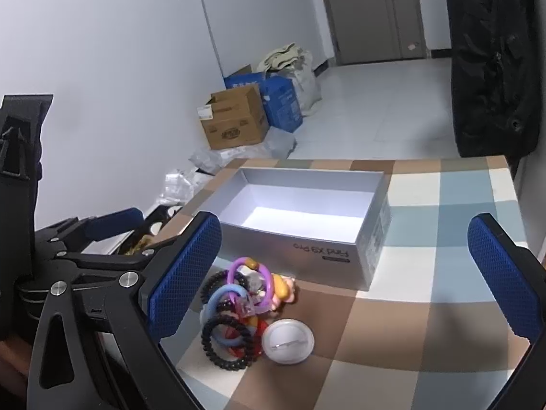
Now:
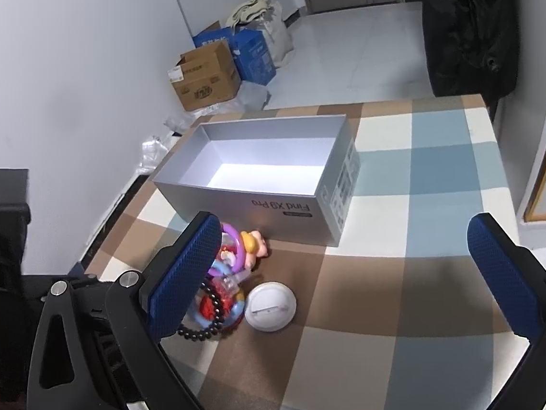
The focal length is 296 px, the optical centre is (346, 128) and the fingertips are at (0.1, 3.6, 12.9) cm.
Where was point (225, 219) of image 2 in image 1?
[261, 259]
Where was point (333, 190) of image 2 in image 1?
[369, 240]
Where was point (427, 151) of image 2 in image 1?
[454, 208]
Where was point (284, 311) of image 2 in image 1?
[302, 346]
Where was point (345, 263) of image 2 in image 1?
[374, 306]
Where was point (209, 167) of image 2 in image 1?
[244, 208]
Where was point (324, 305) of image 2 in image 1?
[352, 341]
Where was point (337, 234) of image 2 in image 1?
[369, 279]
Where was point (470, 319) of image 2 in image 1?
[487, 356]
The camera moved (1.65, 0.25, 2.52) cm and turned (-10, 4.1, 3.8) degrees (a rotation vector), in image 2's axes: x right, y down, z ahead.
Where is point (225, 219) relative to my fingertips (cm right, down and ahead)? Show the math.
In image 1: (261, 259)
Lens distortion: too large to triangulate
Depth by eye ≈ 24.4 cm
Right of the camera ≈ -10.9 cm
Down from the camera ≈ 8.3 cm
Offset = (right, down, depth) − fingertips = (-10.9, 8.3, 24.4) − (0.1, 3.6, 12.9) = (-11.0, 4.7, 11.5) cm
Between the fingers? no
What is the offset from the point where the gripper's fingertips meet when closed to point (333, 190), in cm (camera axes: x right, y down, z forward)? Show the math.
In image 1: (369, 240)
Lens distortion: too large to triangulate
Depth by eye ≈ 22.2 cm
Right of the camera = (x − centre x) × depth ÷ focal length = (333 − 346) × 22.2 ÷ 296 = -1.0 cm
Down from the camera = (y − centre y) × depth ÷ focal length = (190 − 128) × 22.2 ÷ 296 = 4.6 cm
Offset = (right, down, depth) − fingertips = (-1.0, 4.6, 22.2) − (0.1, 3.6, 12.9) = (-1.1, 1.0, 9.3) cm
Between the fingers? no
